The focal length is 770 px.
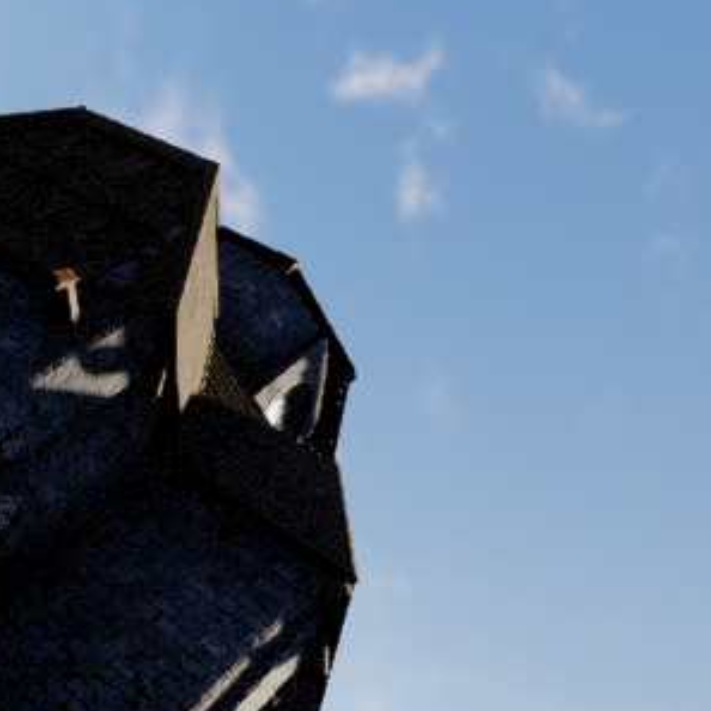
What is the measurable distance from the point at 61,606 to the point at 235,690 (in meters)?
2.46

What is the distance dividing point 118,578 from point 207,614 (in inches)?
50.7

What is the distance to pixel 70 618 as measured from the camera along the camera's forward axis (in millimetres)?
8761

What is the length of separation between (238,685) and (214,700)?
1.65 ft

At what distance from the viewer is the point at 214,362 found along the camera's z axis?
1335 cm

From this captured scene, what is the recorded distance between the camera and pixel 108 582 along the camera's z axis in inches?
365

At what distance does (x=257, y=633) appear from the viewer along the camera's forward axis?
9103 millimetres

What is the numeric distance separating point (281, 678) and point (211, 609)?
5.38ft

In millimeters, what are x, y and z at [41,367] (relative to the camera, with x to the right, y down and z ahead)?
(-3391, 112, 7838)

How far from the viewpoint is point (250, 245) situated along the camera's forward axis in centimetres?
1613

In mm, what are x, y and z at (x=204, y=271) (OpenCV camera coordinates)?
(-2311, -1215, 11471)

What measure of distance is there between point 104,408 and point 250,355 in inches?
221

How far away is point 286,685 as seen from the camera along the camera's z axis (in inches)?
429

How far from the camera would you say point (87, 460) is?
373 inches

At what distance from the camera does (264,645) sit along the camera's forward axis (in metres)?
9.31

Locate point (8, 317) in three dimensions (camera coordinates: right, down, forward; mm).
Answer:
(-4062, -467, 8490)

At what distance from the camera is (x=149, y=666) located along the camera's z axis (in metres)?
8.47
